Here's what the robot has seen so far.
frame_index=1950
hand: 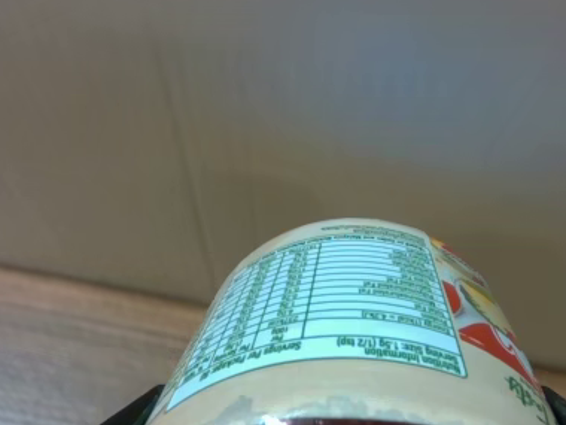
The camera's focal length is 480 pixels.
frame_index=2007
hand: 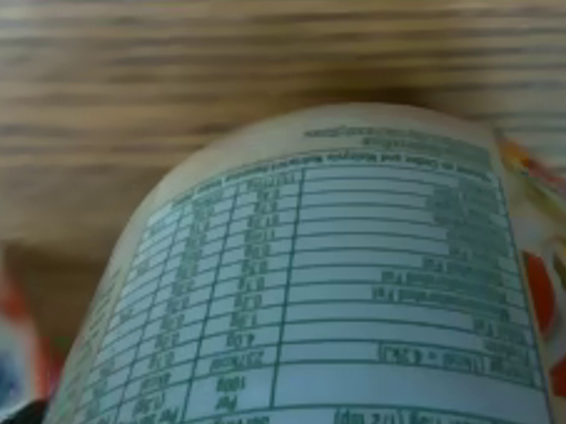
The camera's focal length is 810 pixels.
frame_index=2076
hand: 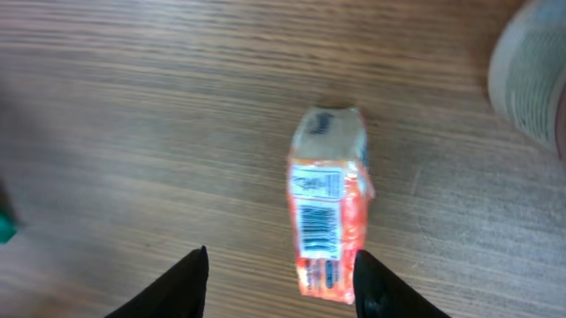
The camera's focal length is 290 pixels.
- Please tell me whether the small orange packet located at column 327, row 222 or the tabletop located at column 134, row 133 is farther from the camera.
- the tabletop
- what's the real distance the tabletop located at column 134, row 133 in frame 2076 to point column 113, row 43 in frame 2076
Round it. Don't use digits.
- five centimetres
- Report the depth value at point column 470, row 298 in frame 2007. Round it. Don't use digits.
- seven centimetres
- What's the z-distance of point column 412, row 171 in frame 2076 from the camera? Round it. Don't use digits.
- fifteen centimetres
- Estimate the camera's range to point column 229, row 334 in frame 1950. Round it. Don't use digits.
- eight centimetres
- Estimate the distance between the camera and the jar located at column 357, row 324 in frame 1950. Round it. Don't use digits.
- seven centimetres
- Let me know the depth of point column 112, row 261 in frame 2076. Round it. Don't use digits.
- twenty-four centimetres
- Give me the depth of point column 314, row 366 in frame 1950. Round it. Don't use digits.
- six centimetres
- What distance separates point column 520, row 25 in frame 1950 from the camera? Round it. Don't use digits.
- twelve centimetres
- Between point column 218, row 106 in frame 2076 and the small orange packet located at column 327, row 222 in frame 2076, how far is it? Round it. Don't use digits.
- nine centimetres
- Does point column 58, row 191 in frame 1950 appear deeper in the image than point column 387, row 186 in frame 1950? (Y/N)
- Y
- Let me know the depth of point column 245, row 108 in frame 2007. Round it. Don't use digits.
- twelve centimetres
